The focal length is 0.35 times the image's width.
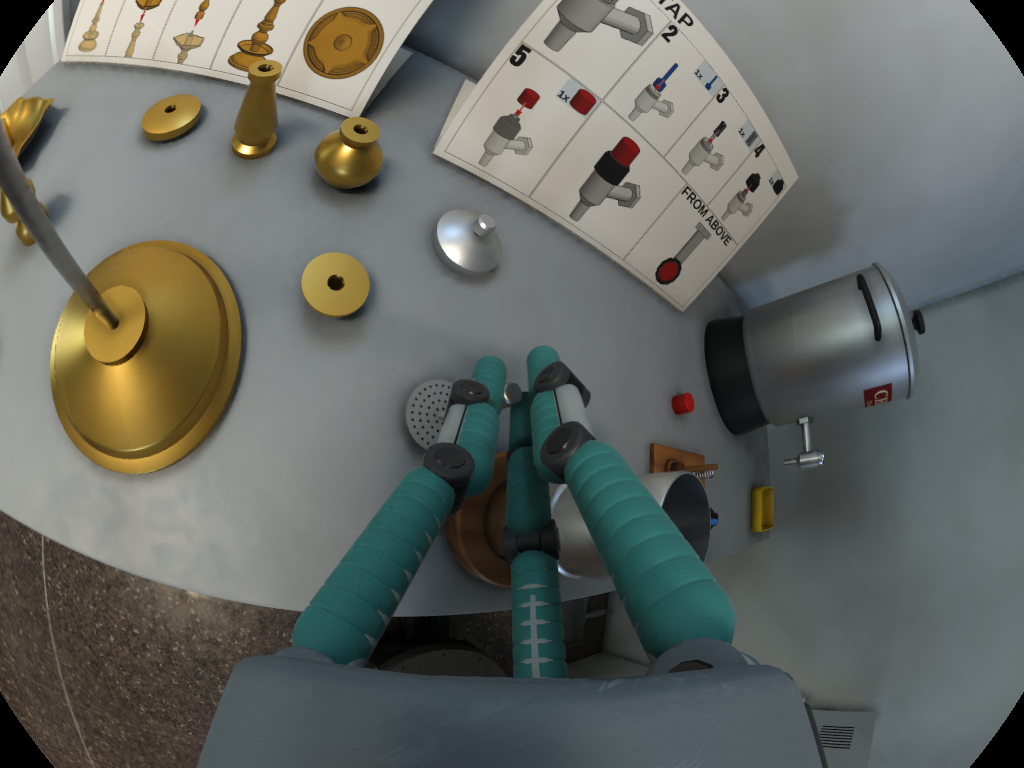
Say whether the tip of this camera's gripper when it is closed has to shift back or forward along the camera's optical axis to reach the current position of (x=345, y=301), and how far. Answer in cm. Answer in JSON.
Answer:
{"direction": "forward", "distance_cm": 3.1}

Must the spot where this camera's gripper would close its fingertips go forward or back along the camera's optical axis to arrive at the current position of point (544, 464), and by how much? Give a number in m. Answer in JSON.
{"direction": "back", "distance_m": 0.073}

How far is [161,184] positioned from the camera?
0.458ft

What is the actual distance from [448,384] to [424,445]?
0.045 meters

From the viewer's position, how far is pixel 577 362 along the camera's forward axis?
13.37 inches

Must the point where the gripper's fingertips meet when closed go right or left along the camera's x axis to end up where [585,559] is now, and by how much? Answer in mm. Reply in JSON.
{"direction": "right", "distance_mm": 31}

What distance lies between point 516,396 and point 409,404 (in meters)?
0.084

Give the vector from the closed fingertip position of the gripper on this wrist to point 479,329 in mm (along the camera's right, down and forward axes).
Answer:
(-29, -45, 113)

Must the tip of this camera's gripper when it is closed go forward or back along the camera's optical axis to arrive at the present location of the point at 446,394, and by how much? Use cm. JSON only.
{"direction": "forward", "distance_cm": 7.0}

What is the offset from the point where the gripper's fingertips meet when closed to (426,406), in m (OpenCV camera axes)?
(-0.059, 0.012, 0.060)

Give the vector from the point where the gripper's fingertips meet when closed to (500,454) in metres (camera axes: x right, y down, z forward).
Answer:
(-0.012, 0.046, 0.077)

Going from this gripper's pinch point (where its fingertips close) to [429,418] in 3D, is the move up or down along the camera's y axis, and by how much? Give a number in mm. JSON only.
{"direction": "down", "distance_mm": 20}

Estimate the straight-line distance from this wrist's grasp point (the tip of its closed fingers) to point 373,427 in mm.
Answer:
106

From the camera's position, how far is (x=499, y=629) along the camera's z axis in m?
1.023

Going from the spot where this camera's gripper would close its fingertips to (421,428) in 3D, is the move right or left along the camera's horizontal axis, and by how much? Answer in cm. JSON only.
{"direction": "left", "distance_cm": 6.1}

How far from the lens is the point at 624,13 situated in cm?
20.0

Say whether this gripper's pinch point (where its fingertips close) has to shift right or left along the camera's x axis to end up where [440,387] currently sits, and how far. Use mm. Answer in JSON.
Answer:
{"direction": "left", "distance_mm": 51}

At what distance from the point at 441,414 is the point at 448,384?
0.024 metres

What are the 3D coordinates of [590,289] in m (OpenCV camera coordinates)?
(0.086, -0.104, 0.380)

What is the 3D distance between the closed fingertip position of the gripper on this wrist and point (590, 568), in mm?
94
